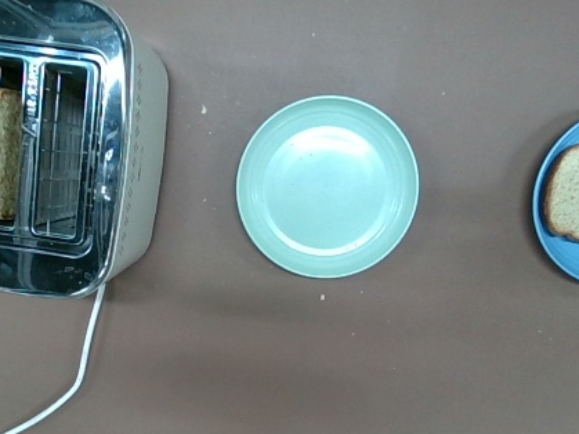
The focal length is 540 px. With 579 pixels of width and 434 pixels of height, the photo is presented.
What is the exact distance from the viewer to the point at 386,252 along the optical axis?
0.607 metres

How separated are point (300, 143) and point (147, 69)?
194mm

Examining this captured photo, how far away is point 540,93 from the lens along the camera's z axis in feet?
2.041

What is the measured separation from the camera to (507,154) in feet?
2.055

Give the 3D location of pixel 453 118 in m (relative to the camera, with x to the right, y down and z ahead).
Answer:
(0.179, -0.107, 0.620)

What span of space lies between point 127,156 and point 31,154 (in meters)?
0.078

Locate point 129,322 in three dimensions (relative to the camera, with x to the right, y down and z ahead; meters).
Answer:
(-0.194, 0.128, 0.624)

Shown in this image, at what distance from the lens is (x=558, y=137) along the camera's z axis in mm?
628

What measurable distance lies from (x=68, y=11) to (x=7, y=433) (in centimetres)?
51.8

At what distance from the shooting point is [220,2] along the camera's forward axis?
23.46 inches

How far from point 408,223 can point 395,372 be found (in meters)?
0.184

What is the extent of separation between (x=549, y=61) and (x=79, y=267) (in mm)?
533

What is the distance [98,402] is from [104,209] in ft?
1.056

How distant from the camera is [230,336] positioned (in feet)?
2.071

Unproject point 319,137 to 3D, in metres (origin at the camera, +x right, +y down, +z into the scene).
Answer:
(0.032, -0.087, 0.608)

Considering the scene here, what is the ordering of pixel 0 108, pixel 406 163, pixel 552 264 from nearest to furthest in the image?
1. pixel 0 108
2. pixel 406 163
3. pixel 552 264

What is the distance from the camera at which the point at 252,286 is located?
62.7 cm

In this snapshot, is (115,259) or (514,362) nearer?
(115,259)

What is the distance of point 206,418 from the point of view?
640 millimetres

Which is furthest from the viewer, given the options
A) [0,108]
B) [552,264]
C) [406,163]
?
[552,264]

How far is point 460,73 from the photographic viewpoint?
2.020ft

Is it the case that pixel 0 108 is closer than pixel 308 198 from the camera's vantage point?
Yes

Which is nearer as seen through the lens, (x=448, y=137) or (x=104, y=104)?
(x=104, y=104)
